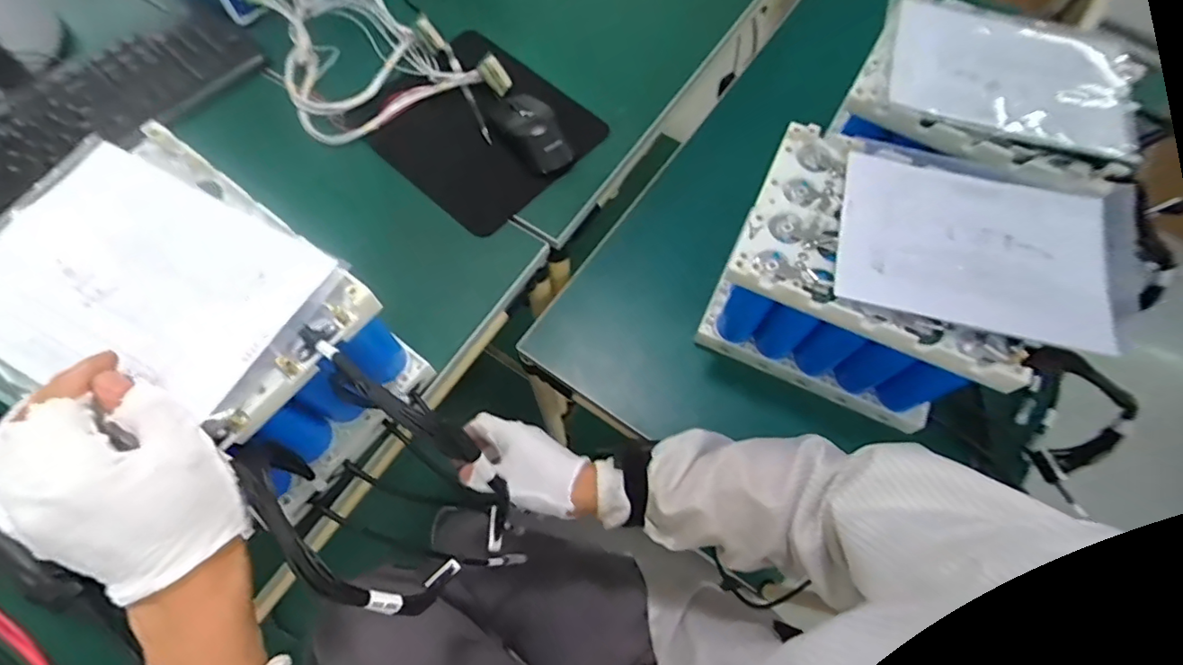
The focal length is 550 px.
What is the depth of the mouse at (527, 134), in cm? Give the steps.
Endpoints: (509, 95), (558, 174)
Actual size ≈ 10.3 cm
Size in the image = √((558 − 509)² + (174 − 95)²) = 93 px
Distance from the camera = focal length × actual size / size in the image = 550 × 10.3 / 93 = 60.9 cm
